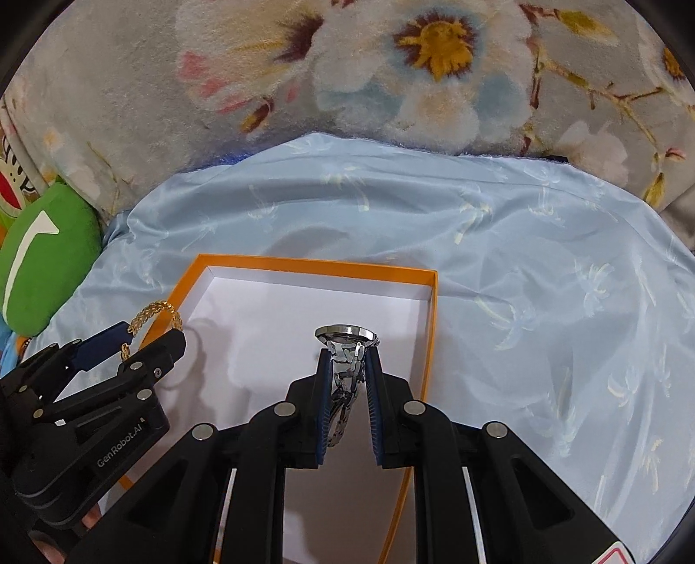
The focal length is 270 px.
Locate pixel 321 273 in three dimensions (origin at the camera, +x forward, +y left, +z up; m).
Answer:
(0.195, 0.020, 0.014)

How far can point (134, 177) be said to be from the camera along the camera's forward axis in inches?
11.37

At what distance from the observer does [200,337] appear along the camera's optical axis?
198mm

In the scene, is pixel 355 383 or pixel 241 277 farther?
pixel 241 277

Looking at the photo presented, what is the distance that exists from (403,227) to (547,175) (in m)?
0.19

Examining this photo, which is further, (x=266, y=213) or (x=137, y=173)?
(x=137, y=173)

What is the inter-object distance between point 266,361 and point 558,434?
199mm

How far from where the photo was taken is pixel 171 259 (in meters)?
0.26

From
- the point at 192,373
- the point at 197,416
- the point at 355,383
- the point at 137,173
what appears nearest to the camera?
the point at 355,383

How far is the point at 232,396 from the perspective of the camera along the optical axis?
16.4 cm

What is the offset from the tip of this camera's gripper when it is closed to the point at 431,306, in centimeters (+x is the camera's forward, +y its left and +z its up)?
(3.2, -5.0, 2.7)

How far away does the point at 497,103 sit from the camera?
0.19m

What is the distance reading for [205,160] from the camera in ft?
0.94

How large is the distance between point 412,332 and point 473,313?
4.7 centimetres

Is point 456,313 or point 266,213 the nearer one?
point 456,313

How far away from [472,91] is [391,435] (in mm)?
276

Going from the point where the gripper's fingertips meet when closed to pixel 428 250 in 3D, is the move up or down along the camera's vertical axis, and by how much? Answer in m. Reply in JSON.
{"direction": "up", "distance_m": 0.066}

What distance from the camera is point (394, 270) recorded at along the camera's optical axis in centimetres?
17.6

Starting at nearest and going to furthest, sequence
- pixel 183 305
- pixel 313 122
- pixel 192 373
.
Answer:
pixel 192 373 → pixel 183 305 → pixel 313 122

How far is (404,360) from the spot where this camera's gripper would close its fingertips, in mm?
48

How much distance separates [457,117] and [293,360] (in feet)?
0.87

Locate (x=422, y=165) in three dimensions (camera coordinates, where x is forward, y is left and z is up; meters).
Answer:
(0.203, -0.061, 0.107)

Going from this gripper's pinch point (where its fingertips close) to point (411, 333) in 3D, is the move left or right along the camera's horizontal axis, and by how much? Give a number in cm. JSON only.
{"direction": "right", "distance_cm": 4.0}

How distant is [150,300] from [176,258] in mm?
57

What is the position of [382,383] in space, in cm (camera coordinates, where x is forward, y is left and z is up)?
(9.3, -1.2, -3.3)

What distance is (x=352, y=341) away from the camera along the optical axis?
127 mm

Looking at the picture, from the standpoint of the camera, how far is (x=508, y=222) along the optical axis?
183mm
